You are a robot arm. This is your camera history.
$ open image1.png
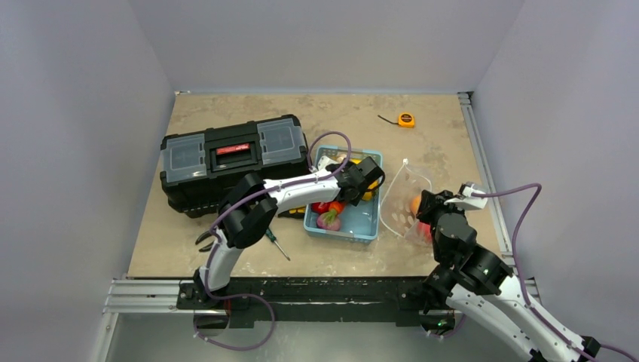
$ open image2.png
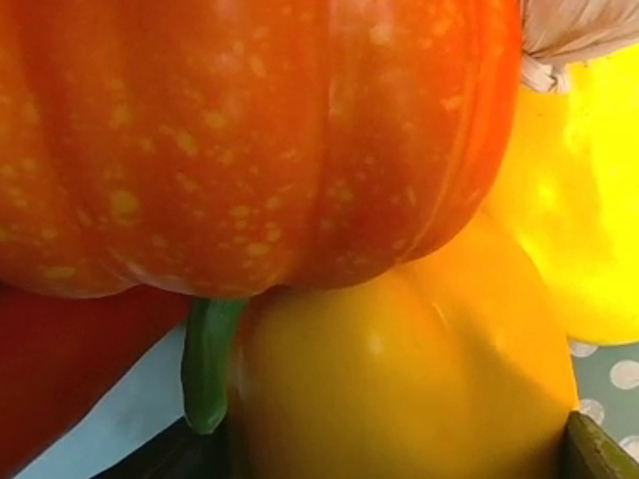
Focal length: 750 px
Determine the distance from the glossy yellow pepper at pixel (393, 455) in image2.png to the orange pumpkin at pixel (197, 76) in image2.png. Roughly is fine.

About 7 cm.

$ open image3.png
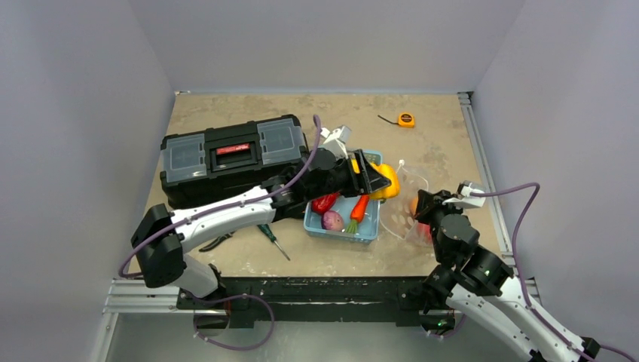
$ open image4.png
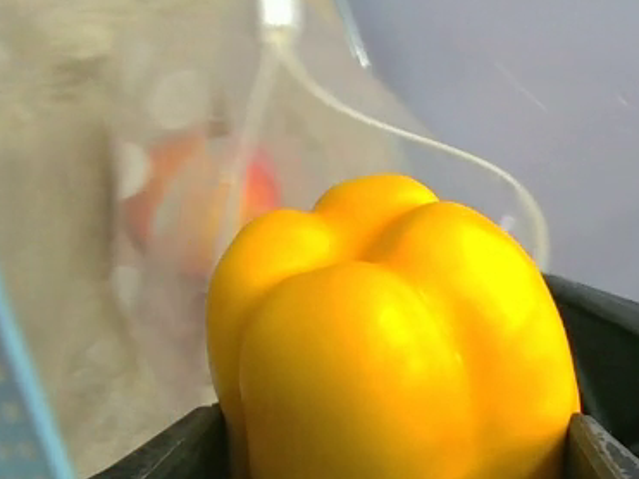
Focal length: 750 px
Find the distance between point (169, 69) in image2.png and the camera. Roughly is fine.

About 7 cm.

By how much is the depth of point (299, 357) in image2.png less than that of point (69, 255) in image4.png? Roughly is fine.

27 cm.

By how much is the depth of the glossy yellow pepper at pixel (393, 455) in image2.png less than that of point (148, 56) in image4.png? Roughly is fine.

33 cm.

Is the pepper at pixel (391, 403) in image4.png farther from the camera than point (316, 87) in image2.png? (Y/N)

Y.

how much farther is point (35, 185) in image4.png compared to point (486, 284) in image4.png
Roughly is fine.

About 27 cm.

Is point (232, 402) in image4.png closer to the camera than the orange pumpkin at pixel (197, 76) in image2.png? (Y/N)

N.

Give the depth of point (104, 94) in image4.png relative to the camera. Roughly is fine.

About 42 cm.

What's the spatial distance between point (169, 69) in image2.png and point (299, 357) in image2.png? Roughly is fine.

About 5 cm.

